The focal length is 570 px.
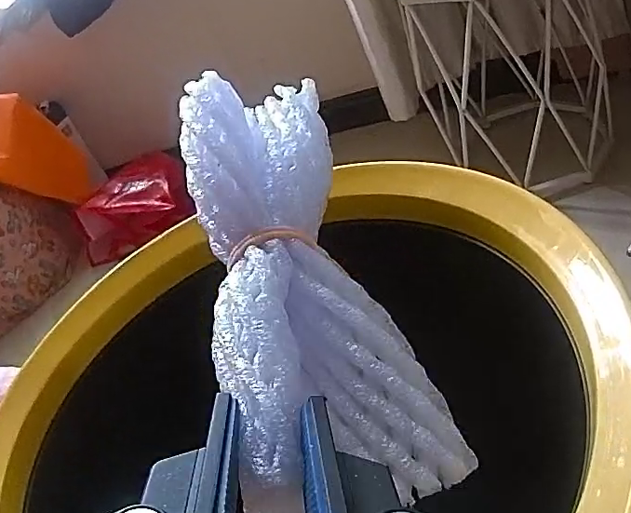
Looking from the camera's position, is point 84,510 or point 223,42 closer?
point 84,510

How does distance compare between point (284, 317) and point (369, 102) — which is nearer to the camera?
point (284, 317)

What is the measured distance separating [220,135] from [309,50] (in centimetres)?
124.8

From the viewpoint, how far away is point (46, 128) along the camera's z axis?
1.420 metres

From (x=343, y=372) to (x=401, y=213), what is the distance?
13.7 cm

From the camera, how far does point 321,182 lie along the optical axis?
0.576 feet

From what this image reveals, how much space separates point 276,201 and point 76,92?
62.54 inches

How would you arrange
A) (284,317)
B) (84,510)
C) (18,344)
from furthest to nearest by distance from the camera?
(18,344) > (84,510) > (284,317)

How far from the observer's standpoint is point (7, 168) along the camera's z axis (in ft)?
4.346

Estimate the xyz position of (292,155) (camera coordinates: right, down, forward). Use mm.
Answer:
(-7, -31, 174)

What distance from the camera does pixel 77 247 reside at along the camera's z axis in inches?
60.93

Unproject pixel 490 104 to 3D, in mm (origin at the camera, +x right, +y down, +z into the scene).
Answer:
(395, -340, 1215)

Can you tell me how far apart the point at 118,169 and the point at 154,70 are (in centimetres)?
37.4

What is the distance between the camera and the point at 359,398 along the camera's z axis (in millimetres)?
132

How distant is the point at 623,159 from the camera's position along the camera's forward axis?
95.8 cm

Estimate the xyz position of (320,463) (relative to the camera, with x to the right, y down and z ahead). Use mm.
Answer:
(1, 36, 94)

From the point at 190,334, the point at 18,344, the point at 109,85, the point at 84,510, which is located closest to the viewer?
the point at 84,510

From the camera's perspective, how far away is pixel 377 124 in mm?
1424

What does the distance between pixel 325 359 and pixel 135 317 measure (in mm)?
177

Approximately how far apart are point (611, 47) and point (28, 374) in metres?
1.265

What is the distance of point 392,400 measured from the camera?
5.25 inches

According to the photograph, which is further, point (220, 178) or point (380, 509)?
point (220, 178)

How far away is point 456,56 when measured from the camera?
3.179ft
